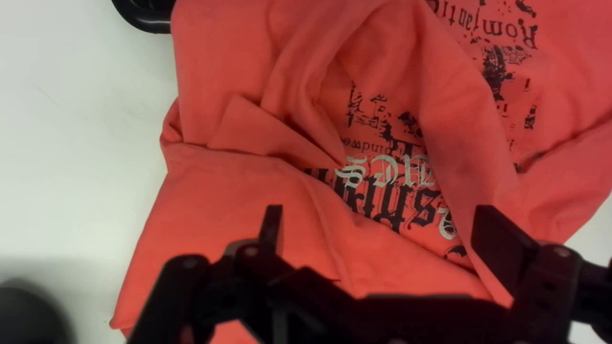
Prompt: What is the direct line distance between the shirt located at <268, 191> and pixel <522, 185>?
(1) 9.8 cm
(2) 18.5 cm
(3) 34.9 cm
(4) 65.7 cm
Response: 2

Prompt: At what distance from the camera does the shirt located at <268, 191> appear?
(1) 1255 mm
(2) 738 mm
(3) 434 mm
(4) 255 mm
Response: 4

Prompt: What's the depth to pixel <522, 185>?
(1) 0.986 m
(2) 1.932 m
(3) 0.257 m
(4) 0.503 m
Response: 3

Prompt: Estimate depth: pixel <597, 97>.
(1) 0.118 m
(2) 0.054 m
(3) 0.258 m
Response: 3

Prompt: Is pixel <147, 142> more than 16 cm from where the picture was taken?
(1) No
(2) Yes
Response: 2

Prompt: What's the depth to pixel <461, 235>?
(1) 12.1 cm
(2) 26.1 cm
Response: 2

